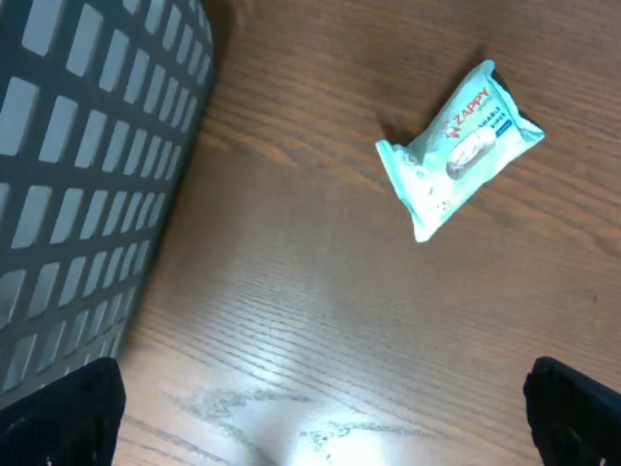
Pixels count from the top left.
Query: What distance is point [159, 303] from the camera at (cm)?
Result: About 36.3 centimetres
Query: Checking: how far is point [177, 275] from my camera right now (cm)?
Result: About 36.0 centimetres
Query: i need the depth for point [453, 80]
Give it in cm.
Result: About 33.2 centimetres
Query: Tell me how far into the scene point [252, 82] sits, measured from the camera. Give it in cm.
Result: About 34.8 centimetres
Query: I wonder if point [560, 412] is further away from the camera than point [20, 383]. Answer yes or no.
Result: No
